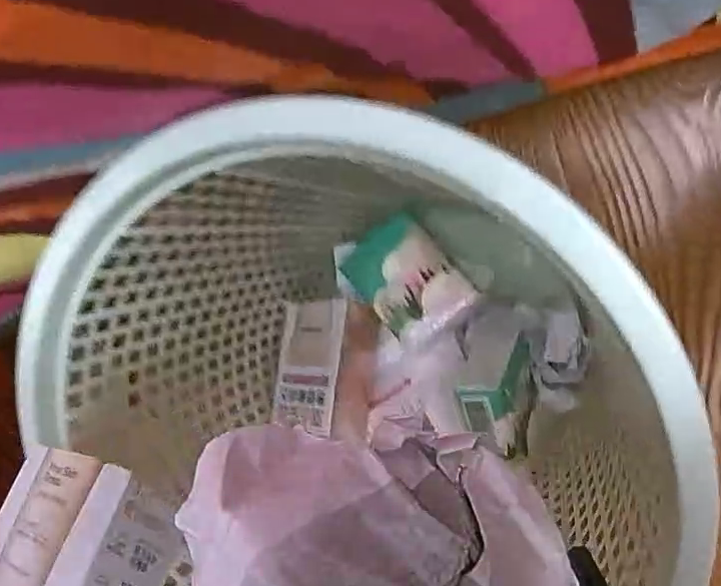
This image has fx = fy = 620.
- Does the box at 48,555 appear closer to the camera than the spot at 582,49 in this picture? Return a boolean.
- True
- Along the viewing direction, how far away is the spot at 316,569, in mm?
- 82 millimetres from the camera.
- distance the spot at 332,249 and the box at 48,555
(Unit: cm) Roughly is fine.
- Somewhere around 26 centimetres.
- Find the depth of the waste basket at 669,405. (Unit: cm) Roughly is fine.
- Around 13 centimetres.
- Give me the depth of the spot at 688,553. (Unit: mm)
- Roughly 132 millimetres from the viewpoint.
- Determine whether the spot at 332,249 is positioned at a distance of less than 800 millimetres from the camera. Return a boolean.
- True
